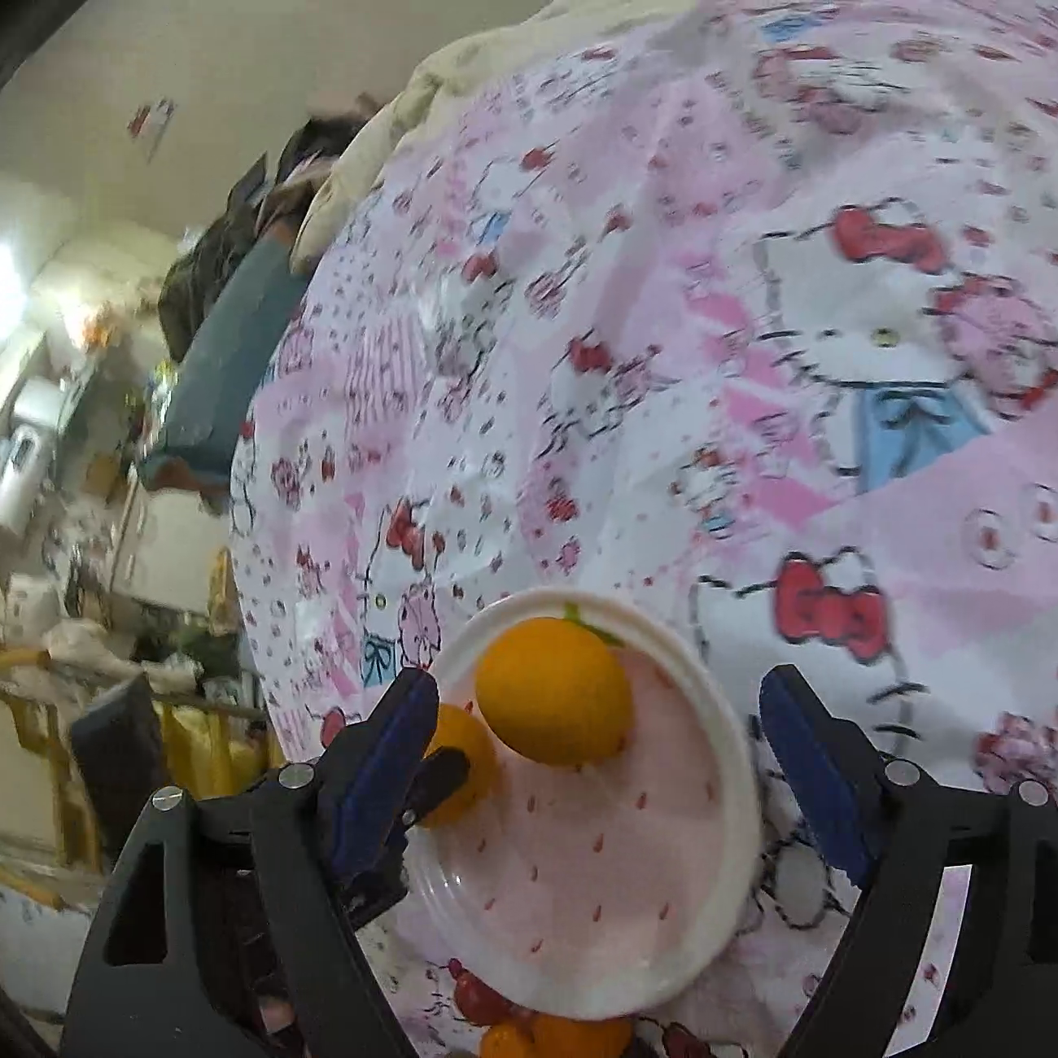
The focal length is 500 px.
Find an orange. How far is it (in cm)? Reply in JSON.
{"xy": [553, 692], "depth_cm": 17.0}
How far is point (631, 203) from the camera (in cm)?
23.8
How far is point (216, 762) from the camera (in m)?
1.17
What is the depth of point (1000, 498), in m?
0.12
